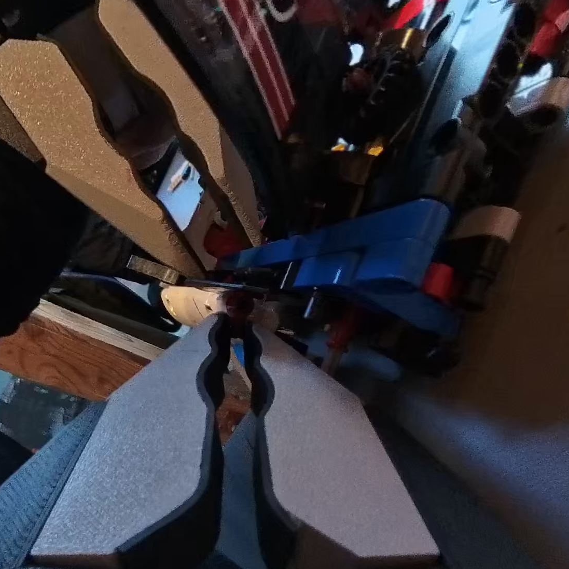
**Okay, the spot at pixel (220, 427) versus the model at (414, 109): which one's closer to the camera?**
model at (414, 109)

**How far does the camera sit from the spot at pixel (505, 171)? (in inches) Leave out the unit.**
4.7

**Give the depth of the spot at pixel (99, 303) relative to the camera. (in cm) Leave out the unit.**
147.2

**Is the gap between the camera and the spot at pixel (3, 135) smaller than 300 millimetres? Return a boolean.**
true

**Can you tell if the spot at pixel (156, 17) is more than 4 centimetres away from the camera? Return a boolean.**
true

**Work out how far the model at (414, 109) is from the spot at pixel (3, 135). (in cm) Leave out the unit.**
12.5

